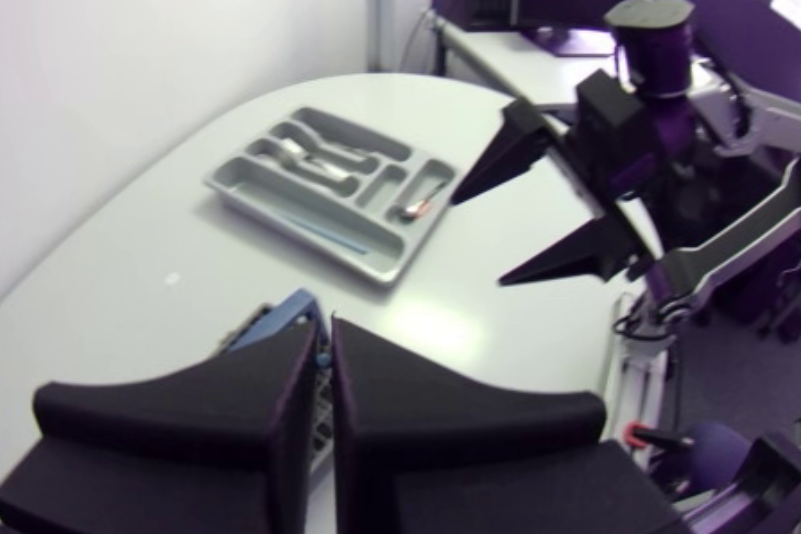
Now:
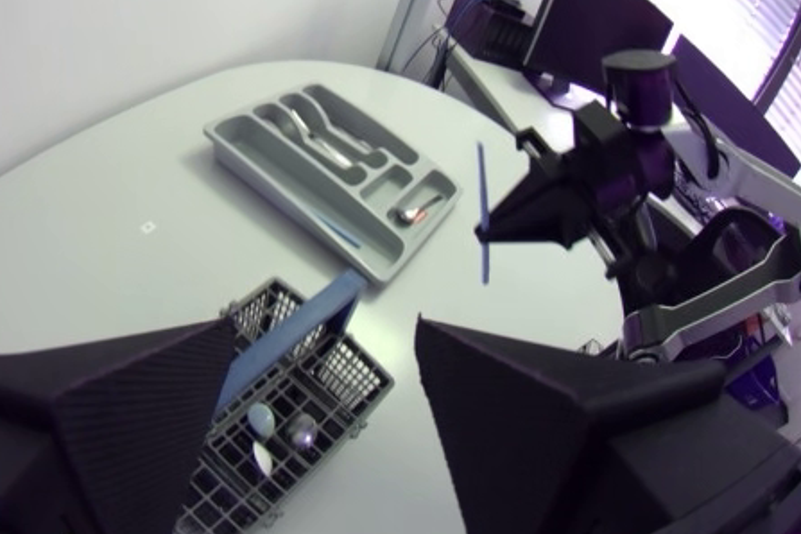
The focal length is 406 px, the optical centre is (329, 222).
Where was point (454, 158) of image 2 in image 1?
[451, 142]
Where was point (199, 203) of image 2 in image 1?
[212, 247]
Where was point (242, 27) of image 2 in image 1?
[225, 71]
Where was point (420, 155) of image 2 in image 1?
[413, 148]
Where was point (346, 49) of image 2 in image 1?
[336, 58]
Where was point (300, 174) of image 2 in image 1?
[299, 198]
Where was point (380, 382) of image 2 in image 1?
hidden
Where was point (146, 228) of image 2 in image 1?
[169, 280]
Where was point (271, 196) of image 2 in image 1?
[274, 225]
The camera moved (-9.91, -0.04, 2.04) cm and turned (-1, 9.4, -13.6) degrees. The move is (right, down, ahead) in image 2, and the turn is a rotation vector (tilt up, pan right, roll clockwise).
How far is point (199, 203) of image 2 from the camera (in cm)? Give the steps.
In image 1: (212, 247)
Lens distortion: small
Without the rotation = (212, 247) rotated by (1, -9.4, 13.6) degrees = (134, 203)
Shift in x = 134 − 199 = -65 px
Pixels from centre = 134 − 329 = -195 px
Depth = (focal length × move right − pixels from centre × move ahead) / shift = (406 × (-9.91) − (-195) × 2.04) / (-65) = (-4023.46 − (-397.8)) / (-65) = -3625.66 / (-65) = 55.8 cm
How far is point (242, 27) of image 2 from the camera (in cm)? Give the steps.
In image 1: (225, 71)
Lens distortion: too large to triangulate
Depth ≈ 81.4 cm
